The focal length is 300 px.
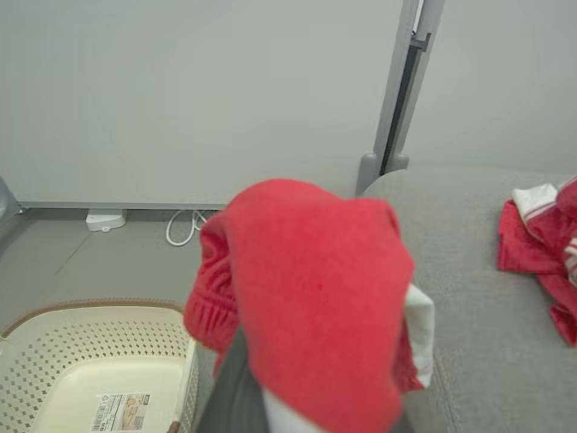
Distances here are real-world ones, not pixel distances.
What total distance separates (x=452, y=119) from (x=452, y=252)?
482 mm

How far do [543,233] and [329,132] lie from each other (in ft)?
1.595

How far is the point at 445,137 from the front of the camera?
667 millimetres

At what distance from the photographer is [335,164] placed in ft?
2.356

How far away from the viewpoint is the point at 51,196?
79.0 centimetres

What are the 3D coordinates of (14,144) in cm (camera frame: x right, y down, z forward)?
(-64.1, -16.9, 69.3)

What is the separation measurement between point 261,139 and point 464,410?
608 mm

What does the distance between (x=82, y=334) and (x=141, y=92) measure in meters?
0.469

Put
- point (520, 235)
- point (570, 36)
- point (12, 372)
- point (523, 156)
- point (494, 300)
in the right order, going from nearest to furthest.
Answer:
point (494, 300), point (520, 235), point (12, 372), point (570, 36), point (523, 156)

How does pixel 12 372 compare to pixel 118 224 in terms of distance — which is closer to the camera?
pixel 12 372

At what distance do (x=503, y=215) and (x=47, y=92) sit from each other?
83.8 cm

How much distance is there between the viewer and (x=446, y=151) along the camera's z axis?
0.689 meters

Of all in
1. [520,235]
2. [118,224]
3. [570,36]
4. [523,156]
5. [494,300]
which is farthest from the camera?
[118,224]

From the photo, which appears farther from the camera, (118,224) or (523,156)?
(118,224)

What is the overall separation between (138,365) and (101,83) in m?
0.554

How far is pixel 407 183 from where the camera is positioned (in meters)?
0.407

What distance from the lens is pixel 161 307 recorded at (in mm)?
472

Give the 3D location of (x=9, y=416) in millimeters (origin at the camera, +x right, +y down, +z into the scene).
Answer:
(-408, 292, 421)

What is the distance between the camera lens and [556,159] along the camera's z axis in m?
0.688

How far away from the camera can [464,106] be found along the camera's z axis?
0.619 m

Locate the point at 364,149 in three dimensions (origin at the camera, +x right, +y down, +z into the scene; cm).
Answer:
(18.1, -16.1, 69.1)

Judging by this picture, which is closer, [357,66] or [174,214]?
[357,66]

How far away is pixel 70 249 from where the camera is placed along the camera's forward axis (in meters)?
0.774
